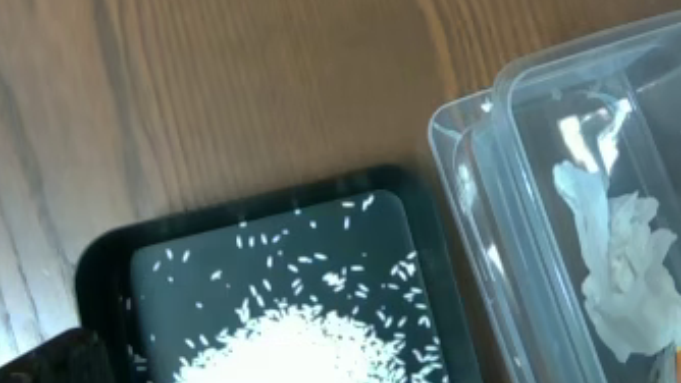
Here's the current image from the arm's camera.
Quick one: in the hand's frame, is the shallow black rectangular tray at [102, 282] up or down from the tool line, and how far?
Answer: Shift 15.9 cm down.
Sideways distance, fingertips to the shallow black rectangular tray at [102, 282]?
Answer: It's 16.2 cm to the left.
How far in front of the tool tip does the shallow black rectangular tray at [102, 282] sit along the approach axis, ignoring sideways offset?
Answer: Still 21.2 cm.
